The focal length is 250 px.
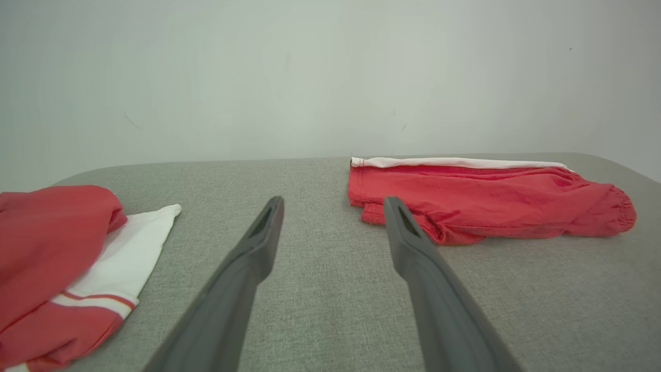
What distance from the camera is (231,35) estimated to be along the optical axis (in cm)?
44.2

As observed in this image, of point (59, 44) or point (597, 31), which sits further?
point (597, 31)

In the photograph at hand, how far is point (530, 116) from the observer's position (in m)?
0.619

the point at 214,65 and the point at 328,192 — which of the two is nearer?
the point at 328,192

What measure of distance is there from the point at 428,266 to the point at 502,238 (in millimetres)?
240

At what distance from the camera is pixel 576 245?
25.5cm

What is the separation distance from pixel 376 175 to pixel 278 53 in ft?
1.035

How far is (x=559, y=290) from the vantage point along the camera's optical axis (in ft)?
0.677

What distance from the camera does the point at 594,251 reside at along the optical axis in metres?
0.248

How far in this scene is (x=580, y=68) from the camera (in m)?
0.576

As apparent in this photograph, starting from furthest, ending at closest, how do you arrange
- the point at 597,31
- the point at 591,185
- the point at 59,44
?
the point at 597,31 → the point at 59,44 → the point at 591,185

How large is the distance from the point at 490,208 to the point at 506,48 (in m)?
0.481

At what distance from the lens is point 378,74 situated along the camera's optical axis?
515 mm

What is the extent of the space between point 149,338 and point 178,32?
469 mm

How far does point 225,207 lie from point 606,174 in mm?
650

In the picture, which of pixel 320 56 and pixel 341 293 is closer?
pixel 341 293

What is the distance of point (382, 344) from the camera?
0.165 meters

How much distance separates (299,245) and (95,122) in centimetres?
51.6

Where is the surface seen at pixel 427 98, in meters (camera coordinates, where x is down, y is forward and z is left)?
(-0.175, 0.557, -0.217)

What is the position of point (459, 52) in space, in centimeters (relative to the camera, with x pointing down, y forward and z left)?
(-26.1, 51.8, -27.1)

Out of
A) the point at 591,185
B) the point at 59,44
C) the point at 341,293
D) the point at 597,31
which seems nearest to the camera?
the point at 341,293

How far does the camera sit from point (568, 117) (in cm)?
63.8

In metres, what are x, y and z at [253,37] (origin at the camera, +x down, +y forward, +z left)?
(-0.252, 0.450, 0.135)
